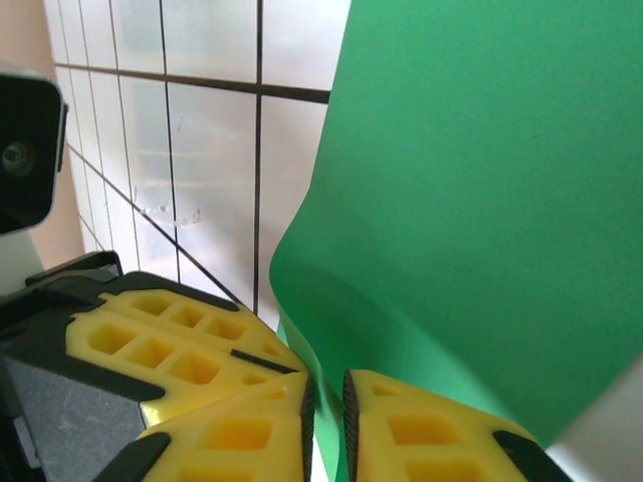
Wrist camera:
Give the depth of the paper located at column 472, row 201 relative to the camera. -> 0.089 m
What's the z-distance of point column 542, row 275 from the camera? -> 0.080 m
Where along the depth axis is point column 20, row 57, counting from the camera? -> 0.502 m
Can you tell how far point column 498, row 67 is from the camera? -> 0.079 m
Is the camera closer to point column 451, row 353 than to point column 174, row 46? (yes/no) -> yes
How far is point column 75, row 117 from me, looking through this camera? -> 0.457 m
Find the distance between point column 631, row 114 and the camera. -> 0.064 m
